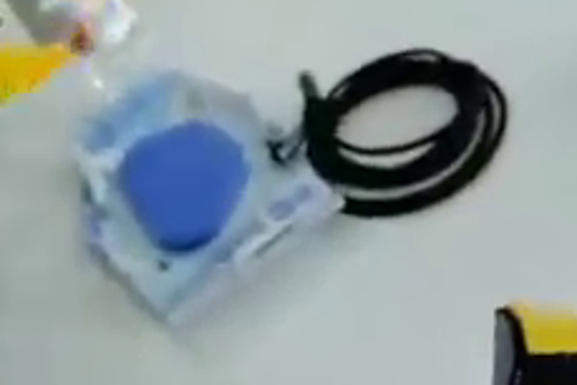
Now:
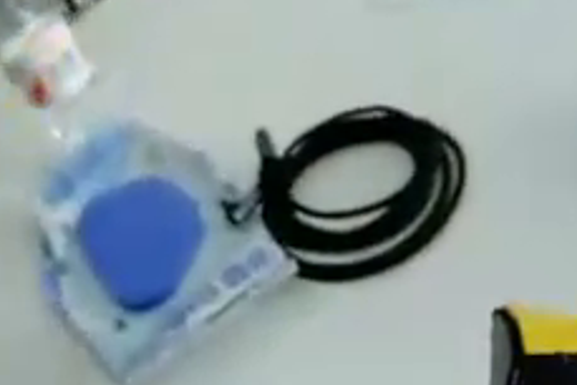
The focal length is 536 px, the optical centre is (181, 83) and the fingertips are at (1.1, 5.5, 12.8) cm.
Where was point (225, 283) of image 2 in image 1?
[272, 217]
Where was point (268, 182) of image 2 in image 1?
[312, 121]
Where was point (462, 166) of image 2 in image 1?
[504, 107]
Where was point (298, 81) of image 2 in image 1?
[336, 30]
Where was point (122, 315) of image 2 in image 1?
[164, 257]
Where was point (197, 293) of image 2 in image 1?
[244, 228]
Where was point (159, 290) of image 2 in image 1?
[203, 231]
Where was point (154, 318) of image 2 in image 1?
[199, 257]
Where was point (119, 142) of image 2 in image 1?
[161, 89]
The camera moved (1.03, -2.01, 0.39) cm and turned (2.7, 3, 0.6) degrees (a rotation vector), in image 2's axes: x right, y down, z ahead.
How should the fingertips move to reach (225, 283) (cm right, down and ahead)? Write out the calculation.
Same point in image 1: (272, 217)
Lens distortion: too large to triangulate
Depth ~ 24.0 cm
Right of the camera ~ 2.1 cm
Down from the camera ~ 9.5 cm
From the fingertips = (right, down, depth) - fingertips = (2.1, 9.5, 24.0) - (1.1, 5.5, 12.8) = (1.0, 4.0, 11.2) cm
Between the fingers? no
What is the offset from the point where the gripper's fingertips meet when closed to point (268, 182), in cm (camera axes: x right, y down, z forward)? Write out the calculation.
Same point in image 1: (312, 121)
Lens distortion: small
Without the rotation = (312, 121) rotated by (-2.7, -3, -0.6) degrees = (284, 145)
Disparity in y = 145 - 182 = -37 px
Pixels from centre = 145 - 83 = 62 px
Depth = (focal length * move down - pixels from centre * move ahead) / disparity = (536 * (-2.01) - 62 * 0.39) / (-37) = (-1077.36 - 24.18) / (-37) = -1101.54 / (-37) = 29.8 cm
Right of the camera = (x - centre x) * depth / focal length = (268 - 181) * 29.8 / 536 = 4.8 cm
Down from the camera = (y - centre y) * depth / focal length = (182 - 83) * 29.8 / 536 = 5.5 cm
From the fingertips = (right, down, depth) - fingertips = (4.8, 5.5, 29.8) - (1.1, 5.5, 12.8) = (3.7, 0.0, 17.0) cm
Between the fingers? no
